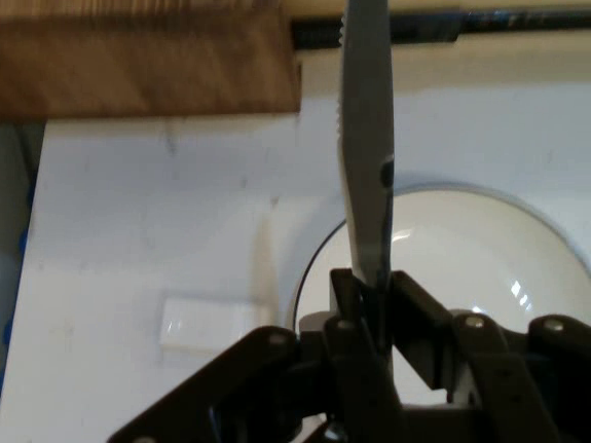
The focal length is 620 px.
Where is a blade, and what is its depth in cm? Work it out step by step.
Location: (366, 96)
Edges: (340, 119), (393, 119)
Size in pixels = 393 - 340 = 53 px
Actual size ≈ 1.3 cm
Depth = focal length * actual size / size in pixels = 620 * 1.3 / 53 = 15.2 cm
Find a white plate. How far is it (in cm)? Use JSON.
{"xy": [482, 255], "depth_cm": 40.0}
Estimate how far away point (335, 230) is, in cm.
39.7
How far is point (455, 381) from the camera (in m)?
0.13
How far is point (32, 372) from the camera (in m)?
0.43
